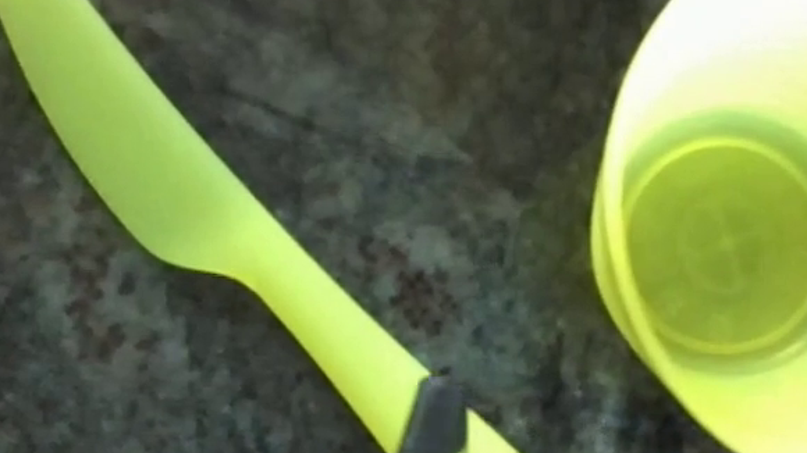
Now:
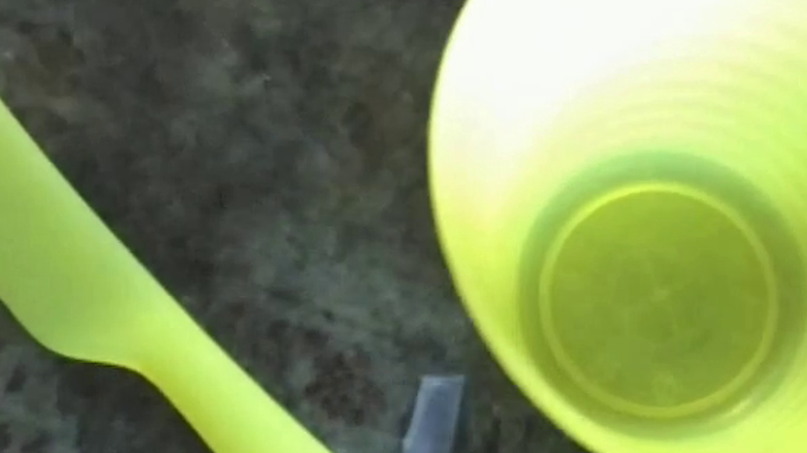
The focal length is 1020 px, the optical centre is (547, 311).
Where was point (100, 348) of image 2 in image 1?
[203, 258]
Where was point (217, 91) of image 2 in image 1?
[303, 12]
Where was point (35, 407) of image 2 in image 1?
[146, 309]
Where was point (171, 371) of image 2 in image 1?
[269, 281]
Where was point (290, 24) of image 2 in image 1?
out of view
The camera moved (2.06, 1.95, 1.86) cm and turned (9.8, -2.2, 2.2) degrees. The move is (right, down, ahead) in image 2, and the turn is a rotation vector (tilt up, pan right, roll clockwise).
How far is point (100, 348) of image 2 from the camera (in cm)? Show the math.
In image 1: (203, 258)
Lens distortion: small
With the camera's turn undone = (203, 258) rotated by (-9.8, 2.2, -2.2) degrees = (246, 445)
Parallax in x = 246 - 100 = 146 px
Pixels from centre = 246 - 547 = -301 px
Depth = (focal length × move right - pixels from centre × move ahead) / parallax = (1020 × 2.06 - (-301) × 1.86) / 146 = (2101.2 - (-559.86)) / 146 = 2661.06 / 146 = 18.2 cm
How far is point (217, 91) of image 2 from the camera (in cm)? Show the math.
In image 1: (303, 12)
Lens distortion: small
With the camera's turn undone = (303, 12) rotated by (-9.8, 2.2, -2.2) degrees = (344, 204)
Parallax in x = 344 - 217 = 127 px
Pixels from centre = 344 - 547 = -203 px
Depth = (focal length × move right - pixels from centre × move ahead) / parallax = (1020 × 2.06 - (-203) × 1.86) / 127 = (2101.2 - (-377.58)) / 127 = 2478.78 / 127 = 19.5 cm
